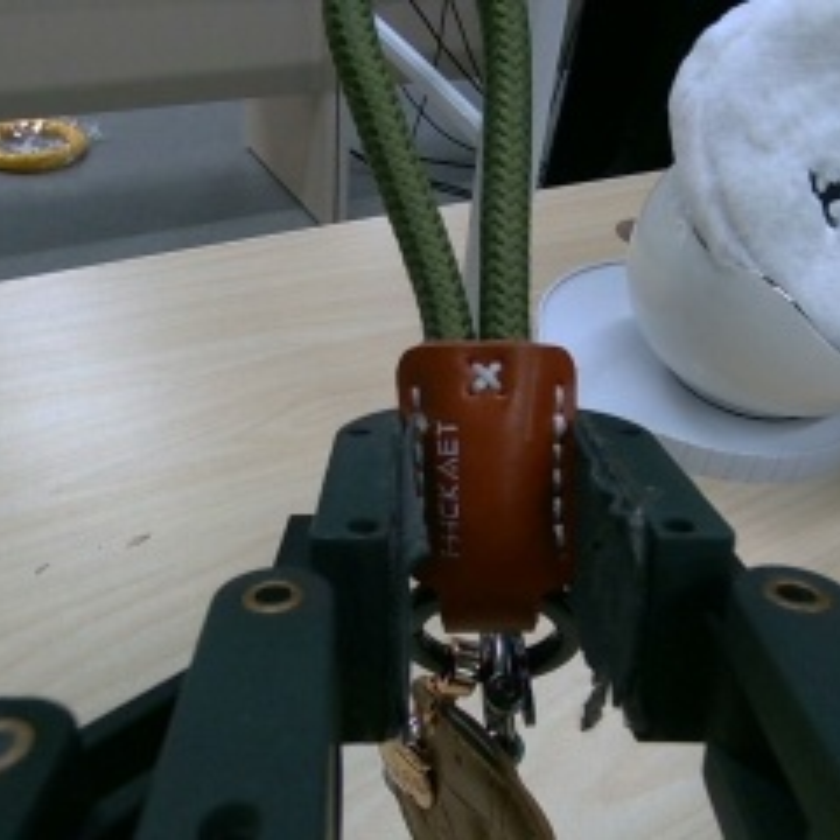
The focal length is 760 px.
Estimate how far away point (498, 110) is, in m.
0.103
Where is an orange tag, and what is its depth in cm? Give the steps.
Location: (484, 393)
Opposite edges: (484, 344), (484, 631)
Span in pixels = 631 − 344 = 287 px
Physical span ≈ 3.6 cm
Distance from the camera = focal length × physical span / span in pixels = 760 × 3.6 / 287 = 9.5 cm
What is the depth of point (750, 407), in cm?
32.2
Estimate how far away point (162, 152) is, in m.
2.040
